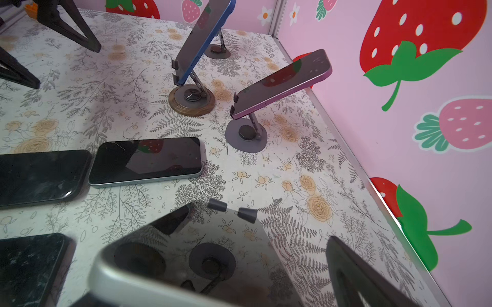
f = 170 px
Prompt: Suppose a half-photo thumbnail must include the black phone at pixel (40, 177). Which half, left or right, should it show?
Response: left

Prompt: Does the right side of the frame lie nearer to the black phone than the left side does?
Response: no

